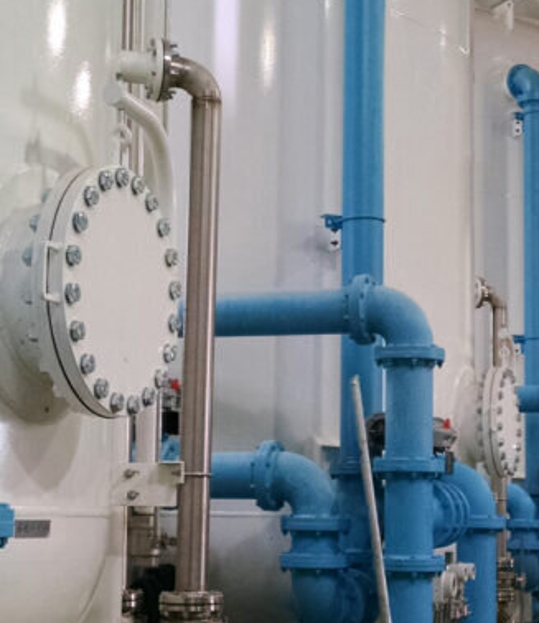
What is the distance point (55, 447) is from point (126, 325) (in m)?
0.28

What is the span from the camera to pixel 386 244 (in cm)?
533

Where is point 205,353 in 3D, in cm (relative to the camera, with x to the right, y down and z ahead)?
(-14, 9, 288)

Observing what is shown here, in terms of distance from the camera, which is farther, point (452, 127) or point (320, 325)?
point (452, 127)

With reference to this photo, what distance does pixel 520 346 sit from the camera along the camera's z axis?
8.16m

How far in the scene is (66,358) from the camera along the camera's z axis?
2.23 m

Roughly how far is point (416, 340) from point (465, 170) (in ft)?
5.49

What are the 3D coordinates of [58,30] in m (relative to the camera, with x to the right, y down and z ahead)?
(-0.40, -0.53, 2.52)

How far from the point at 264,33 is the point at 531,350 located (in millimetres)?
3443

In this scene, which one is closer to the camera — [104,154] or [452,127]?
[104,154]

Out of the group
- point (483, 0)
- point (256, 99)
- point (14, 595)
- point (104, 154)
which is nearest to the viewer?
point (14, 595)

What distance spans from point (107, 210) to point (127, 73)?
1.96 ft

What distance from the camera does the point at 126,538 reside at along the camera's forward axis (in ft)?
10.1

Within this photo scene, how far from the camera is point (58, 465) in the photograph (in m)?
2.48

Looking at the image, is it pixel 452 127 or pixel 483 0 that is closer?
pixel 452 127

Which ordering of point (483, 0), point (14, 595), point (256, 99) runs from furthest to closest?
point (483, 0) → point (256, 99) → point (14, 595)

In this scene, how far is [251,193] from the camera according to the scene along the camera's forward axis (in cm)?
513

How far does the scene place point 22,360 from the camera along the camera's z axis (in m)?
2.29

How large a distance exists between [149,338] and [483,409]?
12.9 ft

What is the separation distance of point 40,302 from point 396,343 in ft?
7.94

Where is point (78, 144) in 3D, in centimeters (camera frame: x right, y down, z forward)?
(-37, -32, 260)

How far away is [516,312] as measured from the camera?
824 centimetres

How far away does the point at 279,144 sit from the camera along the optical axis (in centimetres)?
515
